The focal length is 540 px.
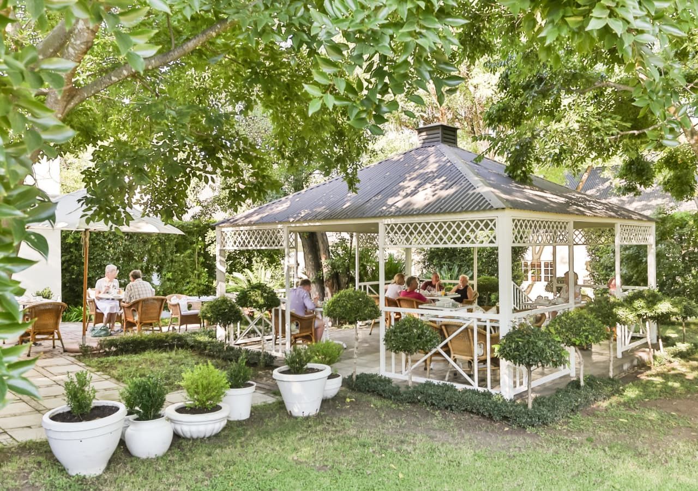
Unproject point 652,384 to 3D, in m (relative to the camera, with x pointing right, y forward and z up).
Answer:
(4.58, 8.18, -2.10)

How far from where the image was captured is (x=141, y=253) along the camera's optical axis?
15.2 m

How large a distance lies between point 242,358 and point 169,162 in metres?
2.40

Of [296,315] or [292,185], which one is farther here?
[292,185]

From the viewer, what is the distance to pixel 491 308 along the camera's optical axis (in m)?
9.76

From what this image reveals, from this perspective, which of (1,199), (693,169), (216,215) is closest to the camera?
(1,199)

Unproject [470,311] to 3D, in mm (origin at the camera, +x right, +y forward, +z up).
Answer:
(2301, 10273, -1246)

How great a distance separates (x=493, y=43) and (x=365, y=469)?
7.05m

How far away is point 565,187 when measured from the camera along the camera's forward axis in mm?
11305

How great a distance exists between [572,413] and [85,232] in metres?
8.57

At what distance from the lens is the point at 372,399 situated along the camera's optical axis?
24.0 ft

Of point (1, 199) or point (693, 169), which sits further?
point (693, 169)

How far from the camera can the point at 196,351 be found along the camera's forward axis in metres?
10.5

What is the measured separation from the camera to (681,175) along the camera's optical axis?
11.6m

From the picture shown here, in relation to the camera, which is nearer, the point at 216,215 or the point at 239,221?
the point at 239,221

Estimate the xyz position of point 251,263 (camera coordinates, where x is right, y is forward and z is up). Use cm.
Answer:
(-319, 1766, -60)

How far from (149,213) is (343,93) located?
596 cm

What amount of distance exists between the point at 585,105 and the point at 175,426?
8.02 metres

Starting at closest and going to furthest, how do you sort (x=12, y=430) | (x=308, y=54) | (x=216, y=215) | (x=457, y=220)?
1. (x=308, y=54)
2. (x=12, y=430)
3. (x=457, y=220)
4. (x=216, y=215)

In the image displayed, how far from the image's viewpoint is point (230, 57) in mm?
6898

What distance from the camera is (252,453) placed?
5.31m

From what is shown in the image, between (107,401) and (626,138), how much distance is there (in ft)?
30.2

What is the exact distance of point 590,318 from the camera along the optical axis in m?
7.30
